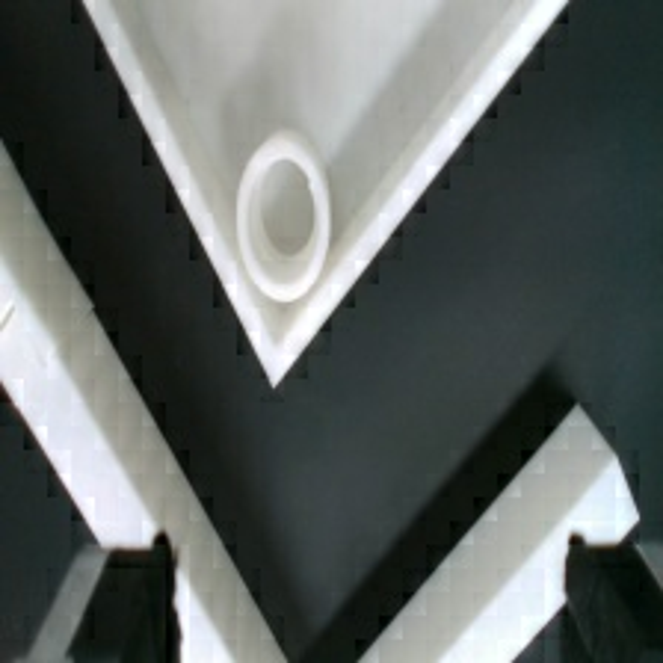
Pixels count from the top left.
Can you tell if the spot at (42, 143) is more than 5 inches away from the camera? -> yes
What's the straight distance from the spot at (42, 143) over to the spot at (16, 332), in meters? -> around 0.044 meters
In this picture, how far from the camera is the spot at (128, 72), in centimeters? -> around 15.1 centimeters
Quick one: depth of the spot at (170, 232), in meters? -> around 0.189 meters
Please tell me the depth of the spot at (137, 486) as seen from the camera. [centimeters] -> around 17.9 centimeters
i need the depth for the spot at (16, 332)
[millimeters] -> around 168 millimeters
